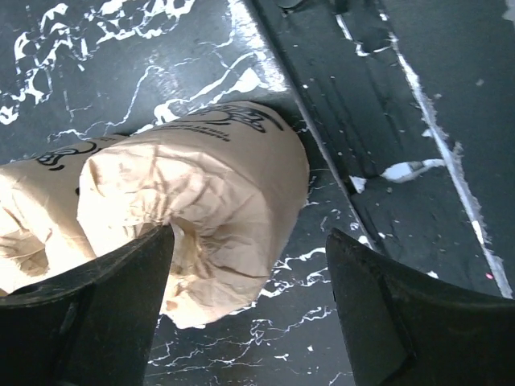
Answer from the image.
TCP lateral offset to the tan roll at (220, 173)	Left: 1 cm.
